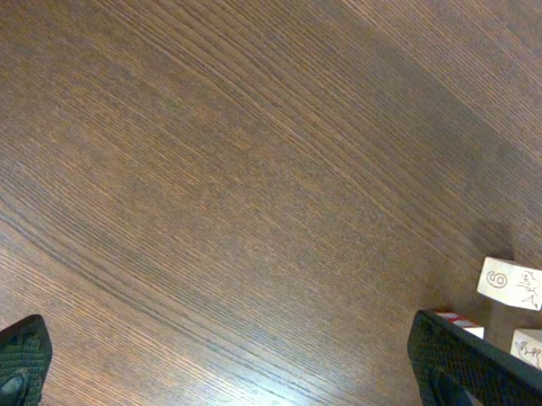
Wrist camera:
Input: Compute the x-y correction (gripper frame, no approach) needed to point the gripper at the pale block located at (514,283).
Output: Right by 210 millimetres; down by 100 millimetres.
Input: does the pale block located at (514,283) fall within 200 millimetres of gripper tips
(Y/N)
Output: N.
